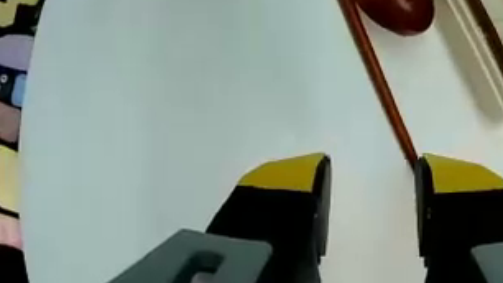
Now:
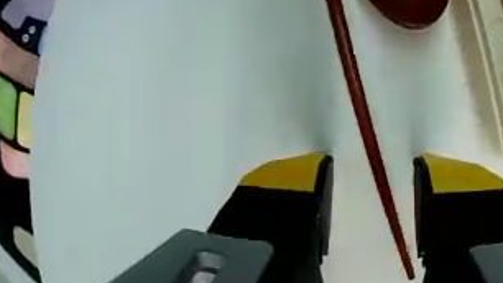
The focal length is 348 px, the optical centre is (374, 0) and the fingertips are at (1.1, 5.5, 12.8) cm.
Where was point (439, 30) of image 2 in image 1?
[428, 39]
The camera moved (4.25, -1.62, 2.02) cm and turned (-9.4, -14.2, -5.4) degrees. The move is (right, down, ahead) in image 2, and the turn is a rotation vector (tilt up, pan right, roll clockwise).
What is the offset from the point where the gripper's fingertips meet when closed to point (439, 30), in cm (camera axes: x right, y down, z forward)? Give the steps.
Same point in image 1: (428, 39)
Lens distortion: small
With the camera's turn undone = (428, 39) rotated by (9.4, 14.2, 5.4) degrees = (520, -8)
Disparity in x = 520 - 439 = 81 px
Pixels from centre = 520 - 374 = 146 px
Depth = (focal length · move right - pixels from centre · move ahead) / disparity = (348 · 4.25 - 146 · 2.02) / 81 = (1479 - 294.92) / 81 = 1184.08 / 81 = 14.6 cm
Right of the camera = (x - centre x) · depth / focal length = (439 - 374) · 14.6 / 348 = 2.7 cm
Down from the camera = (y - centre y) · depth / focal length = (30 - 0) · 14.6 / 348 = 1.3 cm
Offset = (right, down, depth) - fingertips = (2.7, 1.3, 14.6) - (1.1, 5.5, 12.8) = (1.6, -4.2, 1.8) cm
Between the fingers? no
